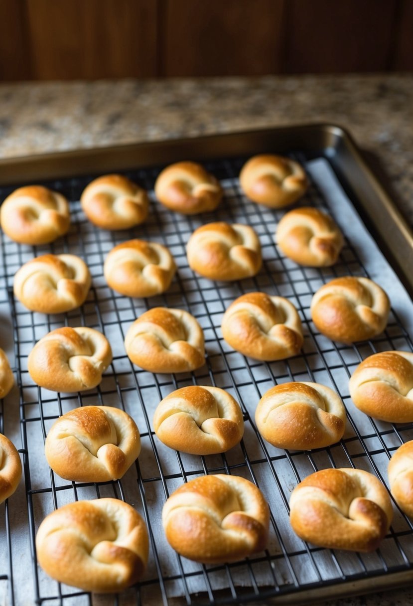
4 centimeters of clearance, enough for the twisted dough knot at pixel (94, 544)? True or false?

False

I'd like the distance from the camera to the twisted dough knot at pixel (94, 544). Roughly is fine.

Depth: 53 centimeters.

